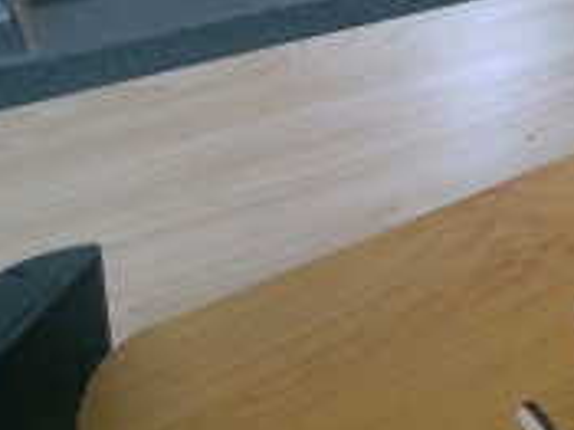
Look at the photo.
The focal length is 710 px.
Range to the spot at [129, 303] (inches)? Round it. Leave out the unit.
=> 14
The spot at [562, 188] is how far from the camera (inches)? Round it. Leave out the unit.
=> 4
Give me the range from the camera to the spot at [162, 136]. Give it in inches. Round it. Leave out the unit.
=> 17
